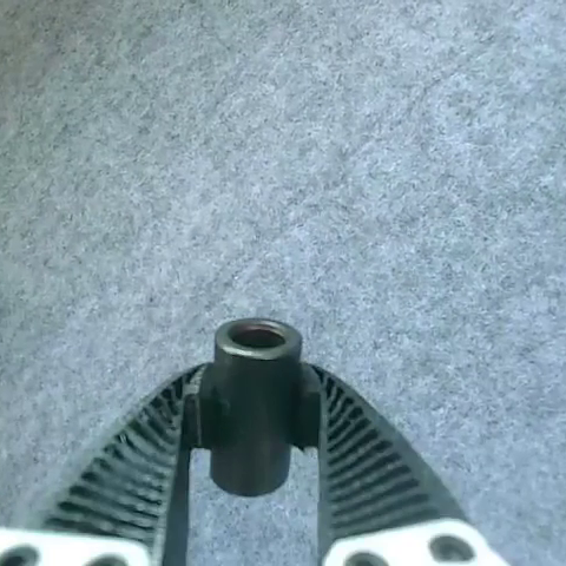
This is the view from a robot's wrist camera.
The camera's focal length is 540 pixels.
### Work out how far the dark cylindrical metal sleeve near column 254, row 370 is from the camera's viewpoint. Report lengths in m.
~0.109 meters.

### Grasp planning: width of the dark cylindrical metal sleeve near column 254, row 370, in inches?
~0.6 inches.

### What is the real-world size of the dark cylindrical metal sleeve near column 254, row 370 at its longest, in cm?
~3.9 centimeters.

